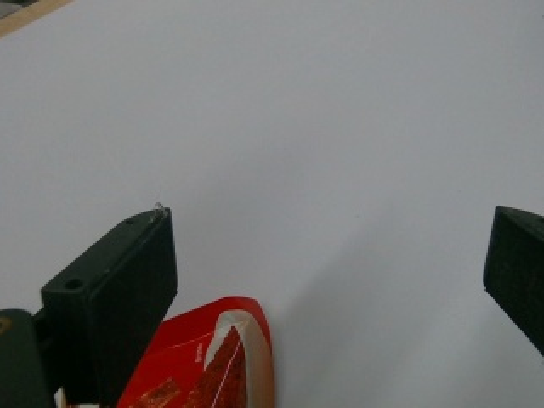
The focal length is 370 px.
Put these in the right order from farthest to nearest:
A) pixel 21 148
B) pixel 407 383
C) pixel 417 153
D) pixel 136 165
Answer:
1. pixel 21 148
2. pixel 136 165
3. pixel 417 153
4. pixel 407 383

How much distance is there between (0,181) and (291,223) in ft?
0.588

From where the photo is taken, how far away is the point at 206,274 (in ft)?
0.561

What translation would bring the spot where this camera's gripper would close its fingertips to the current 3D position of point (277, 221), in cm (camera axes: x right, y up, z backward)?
(-1.2, -0.1, -6.8)

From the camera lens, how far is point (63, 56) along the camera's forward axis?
0.959ft

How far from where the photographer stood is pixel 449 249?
158 mm

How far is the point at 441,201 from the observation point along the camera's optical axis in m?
0.172

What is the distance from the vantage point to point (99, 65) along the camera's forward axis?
0.279 meters

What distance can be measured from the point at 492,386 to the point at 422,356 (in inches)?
0.98

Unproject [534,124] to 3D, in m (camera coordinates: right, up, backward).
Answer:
(0.140, 0.042, -0.188)

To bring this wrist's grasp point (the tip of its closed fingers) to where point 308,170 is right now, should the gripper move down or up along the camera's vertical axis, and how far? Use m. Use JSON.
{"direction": "up", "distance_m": 0.025}

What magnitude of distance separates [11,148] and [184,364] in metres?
0.198

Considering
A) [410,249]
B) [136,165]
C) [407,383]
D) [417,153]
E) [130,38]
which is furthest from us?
[130,38]

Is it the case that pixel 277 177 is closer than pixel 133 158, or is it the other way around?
pixel 277 177

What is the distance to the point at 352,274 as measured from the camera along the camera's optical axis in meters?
0.159

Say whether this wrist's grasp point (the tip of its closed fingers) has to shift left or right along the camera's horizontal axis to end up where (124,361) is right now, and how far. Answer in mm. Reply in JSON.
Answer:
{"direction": "left", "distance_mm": 45}

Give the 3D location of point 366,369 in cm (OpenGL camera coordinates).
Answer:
(3.6, -6.3, -13.8)

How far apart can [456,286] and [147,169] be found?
0.557 feet

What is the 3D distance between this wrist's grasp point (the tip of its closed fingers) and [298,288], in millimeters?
56

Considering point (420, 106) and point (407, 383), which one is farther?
point (420, 106)

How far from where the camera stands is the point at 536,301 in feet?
0.251

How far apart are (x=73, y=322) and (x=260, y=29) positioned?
259 millimetres

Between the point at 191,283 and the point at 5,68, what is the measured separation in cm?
25.3

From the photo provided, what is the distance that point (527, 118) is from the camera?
0.191 meters

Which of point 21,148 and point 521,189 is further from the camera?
point 21,148

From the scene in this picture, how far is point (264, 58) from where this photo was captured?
0.253m

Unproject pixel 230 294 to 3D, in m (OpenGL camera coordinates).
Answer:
(-0.018, -0.040, -0.164)
